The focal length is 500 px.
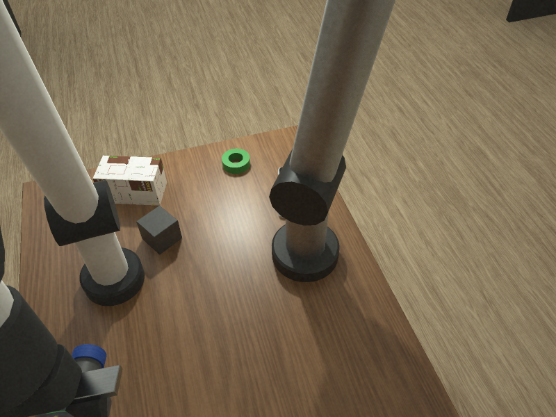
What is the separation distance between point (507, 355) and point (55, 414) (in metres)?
1.46

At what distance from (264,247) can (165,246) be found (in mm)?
186

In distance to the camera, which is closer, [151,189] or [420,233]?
[151,189]

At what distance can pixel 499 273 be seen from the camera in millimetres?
1717

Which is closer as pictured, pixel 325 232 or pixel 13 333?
pixel 13 333

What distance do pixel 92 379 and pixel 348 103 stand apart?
43.1 centimetres

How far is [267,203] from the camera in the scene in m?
1.03

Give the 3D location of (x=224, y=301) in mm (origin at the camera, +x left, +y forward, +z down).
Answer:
(93, 885, 163)

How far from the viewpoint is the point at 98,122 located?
2.27 m

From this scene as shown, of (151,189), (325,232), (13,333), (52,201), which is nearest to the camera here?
(13,333)

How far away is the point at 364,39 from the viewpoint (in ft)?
1.83

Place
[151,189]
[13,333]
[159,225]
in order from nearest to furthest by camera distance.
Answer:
1. [13,333]
2. [159,225]
3. [151,189]

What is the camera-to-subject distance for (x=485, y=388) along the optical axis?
4.778 feet

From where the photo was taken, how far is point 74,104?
7.750 feet

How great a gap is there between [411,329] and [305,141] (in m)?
0.38

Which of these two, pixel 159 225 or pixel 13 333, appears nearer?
pixel 13 333

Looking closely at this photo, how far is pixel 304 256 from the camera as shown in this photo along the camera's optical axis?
890 mm

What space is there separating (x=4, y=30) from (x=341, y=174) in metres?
0.50

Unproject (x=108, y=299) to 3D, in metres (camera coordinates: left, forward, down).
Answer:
(0.289, 0.862, 0.156)

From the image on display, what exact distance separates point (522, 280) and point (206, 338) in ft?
4.18

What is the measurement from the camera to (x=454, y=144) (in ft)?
7.06

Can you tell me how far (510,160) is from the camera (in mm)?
2082

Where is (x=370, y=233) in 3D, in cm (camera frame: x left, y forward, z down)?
(-33.8, 183.6, 9.2)
